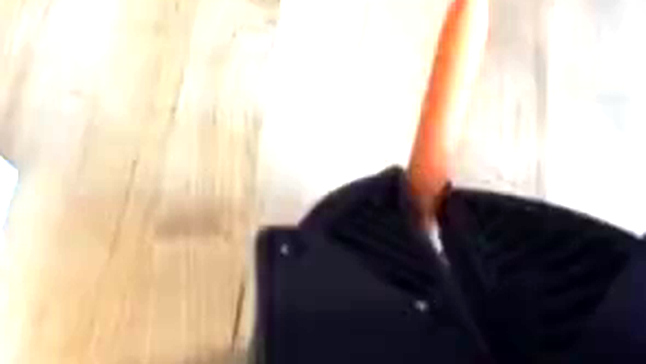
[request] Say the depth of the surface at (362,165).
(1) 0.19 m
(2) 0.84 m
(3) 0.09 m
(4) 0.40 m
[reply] 4
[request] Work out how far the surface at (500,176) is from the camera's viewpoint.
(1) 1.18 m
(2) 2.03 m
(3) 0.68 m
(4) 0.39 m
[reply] 4
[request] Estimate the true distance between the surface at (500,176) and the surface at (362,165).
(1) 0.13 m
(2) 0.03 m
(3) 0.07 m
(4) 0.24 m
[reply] 3
